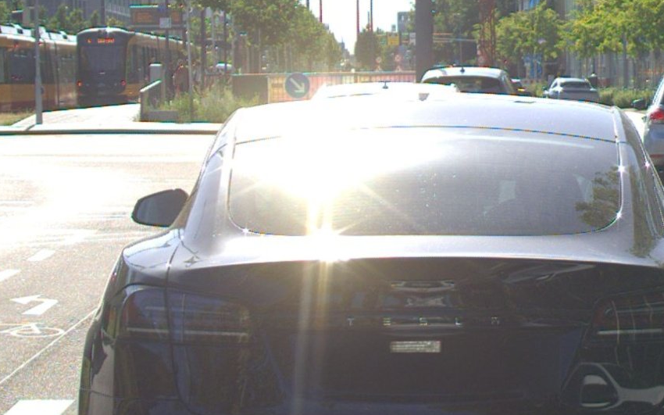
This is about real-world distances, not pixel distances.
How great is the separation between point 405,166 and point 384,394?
58cm

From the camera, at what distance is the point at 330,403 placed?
6901 mm

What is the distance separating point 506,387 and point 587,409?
0.27 meters

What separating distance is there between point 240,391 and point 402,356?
420 millimetres

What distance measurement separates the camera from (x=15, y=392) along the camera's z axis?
1298 cm

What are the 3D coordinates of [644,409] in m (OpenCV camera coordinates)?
(0.79, 0.50, 6.73)

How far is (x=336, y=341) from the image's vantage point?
22.0 ft

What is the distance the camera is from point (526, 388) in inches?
272

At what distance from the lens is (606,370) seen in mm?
6707

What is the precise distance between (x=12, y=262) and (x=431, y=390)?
14673 mm

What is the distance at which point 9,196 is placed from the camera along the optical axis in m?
30.4

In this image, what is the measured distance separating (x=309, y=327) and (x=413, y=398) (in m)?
0.32

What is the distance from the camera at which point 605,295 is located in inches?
268

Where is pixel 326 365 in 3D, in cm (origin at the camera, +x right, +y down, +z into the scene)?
(-1, 39, 677)

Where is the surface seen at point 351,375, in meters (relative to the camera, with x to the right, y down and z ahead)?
(0.05, 0.43, 6.92)

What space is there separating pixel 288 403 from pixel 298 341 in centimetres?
22

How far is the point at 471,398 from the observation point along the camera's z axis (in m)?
6.81

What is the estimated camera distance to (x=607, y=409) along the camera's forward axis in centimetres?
669
